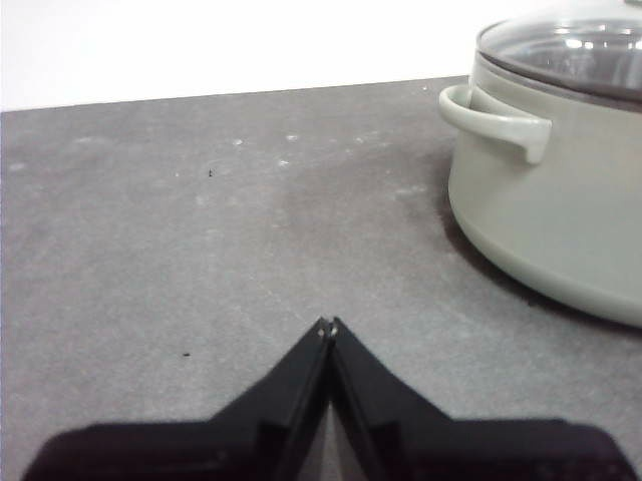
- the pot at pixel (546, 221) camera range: 0.254m.
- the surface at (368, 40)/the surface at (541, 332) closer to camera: The surface at (541, 332).
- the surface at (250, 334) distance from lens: 0.281m.
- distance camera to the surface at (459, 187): 0.321m.
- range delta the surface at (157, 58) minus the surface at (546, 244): 0.399m.
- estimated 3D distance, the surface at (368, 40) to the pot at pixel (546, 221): 0.548m.
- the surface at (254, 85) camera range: 0.708m.
